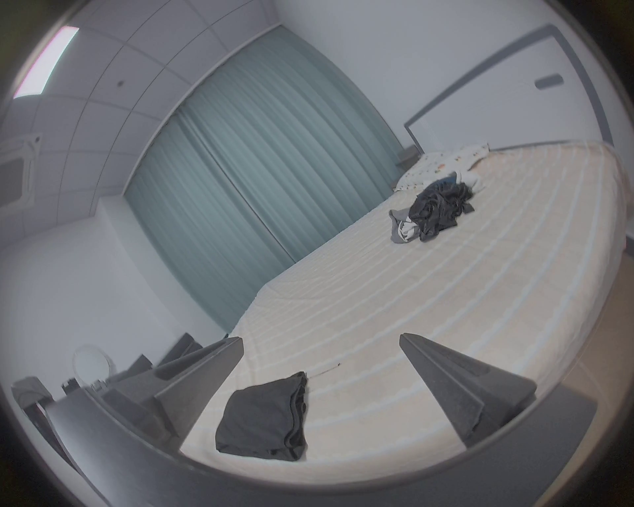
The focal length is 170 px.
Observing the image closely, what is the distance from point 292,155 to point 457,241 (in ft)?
5.471

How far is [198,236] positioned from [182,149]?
112.3 centimetres

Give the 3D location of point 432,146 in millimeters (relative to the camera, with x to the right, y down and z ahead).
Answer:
(928, -860, 1061)

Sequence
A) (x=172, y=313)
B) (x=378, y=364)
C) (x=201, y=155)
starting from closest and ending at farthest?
(x=378, y=364) → (x=201, y=155) → (x=172, y=313)

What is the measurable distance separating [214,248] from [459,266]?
227.1 centimetres

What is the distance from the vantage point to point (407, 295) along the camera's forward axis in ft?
1.332

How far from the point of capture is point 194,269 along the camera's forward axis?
6.694ft

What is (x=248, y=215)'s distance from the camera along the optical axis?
179.8 centimetres

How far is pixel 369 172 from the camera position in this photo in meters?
1.626

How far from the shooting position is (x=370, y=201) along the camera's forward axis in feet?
5.619

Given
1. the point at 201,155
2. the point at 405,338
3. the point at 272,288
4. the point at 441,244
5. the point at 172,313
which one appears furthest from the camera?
the point at 172,313

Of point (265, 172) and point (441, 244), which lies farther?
point (265, 172)

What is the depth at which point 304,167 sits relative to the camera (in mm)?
1633

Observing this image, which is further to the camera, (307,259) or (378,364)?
(307,259)

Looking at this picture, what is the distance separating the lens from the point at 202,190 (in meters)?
1.714

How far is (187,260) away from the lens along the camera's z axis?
2004 mm

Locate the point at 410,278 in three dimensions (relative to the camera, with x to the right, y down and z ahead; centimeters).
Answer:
(27.0, 6.8, 45.0)

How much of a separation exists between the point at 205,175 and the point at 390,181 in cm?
207.6

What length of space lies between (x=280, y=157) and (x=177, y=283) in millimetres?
2264

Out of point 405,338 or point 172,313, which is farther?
point 172,313

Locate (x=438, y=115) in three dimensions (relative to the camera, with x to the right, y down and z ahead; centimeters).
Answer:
(82.5, -94.2, 79.7)

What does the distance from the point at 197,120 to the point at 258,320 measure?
7.592 ft

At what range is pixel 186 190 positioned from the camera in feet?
5.624
